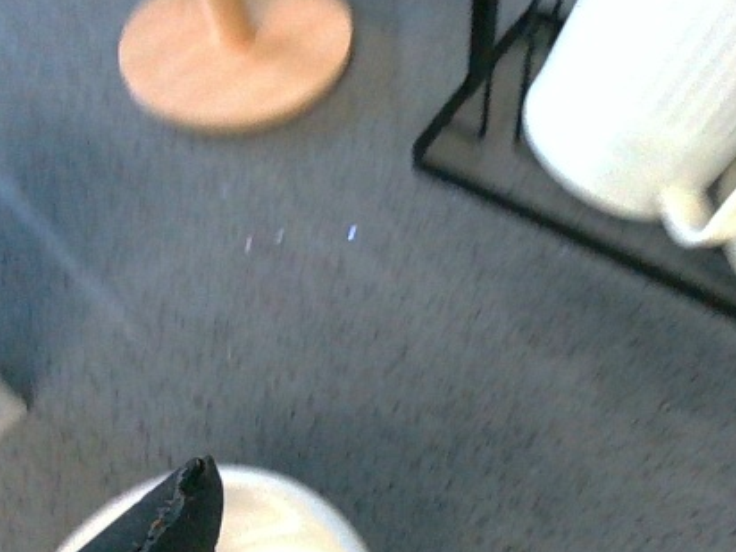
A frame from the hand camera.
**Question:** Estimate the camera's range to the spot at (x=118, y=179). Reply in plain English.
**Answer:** Roughly 377mm.

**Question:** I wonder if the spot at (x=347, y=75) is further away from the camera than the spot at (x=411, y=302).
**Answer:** Yes.

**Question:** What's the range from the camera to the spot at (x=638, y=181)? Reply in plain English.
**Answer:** It's 250mm away.

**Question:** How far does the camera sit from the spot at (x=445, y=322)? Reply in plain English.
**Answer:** It's 315mm away.

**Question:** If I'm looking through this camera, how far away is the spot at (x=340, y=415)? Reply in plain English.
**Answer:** 294mm from the camera.

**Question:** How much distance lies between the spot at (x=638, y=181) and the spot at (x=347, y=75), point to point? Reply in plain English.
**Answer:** The distance is about 209mm.

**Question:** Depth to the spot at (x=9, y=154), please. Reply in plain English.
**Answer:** Somewhere near 392mm.

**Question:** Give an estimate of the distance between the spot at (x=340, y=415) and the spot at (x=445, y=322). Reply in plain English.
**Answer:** roughly 63mm

